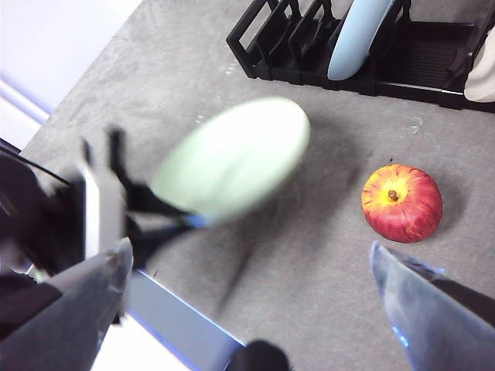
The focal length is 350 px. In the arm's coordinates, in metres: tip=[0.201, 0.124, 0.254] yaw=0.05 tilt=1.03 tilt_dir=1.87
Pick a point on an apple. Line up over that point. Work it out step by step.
Apple: at (401, 203)
Spot straight below the gripper: (353, 357)
Offset right in the picture ≈ 0.070 m
Offset up in the picture ≈ 0.109 m
Picture right, in the arm's axes = (cos(yaw), sin(yaw)) = (cos(0.05), sin(0.05)) = (0.999, 0.050)
Picture up, in the arm's axes = (-sin(yaw), cos(yaw)) = (-0.050, 0.999)
Move = offset right × picture right + offset up × picture up = 0.070 × (0.999, 0.050) + 0.109 × (-0.050, 0.999) = (0.064, 0.112) m
New position = tip + move = (0.201, 0.124) + (0.064, 0.112) = (0.265, 0.236) m
Distance to move = √(0.064² + 0.112²) = 0.129 m
Lined up before moving (within 0.02 m)? 0.129 ≥ 0.02, so no
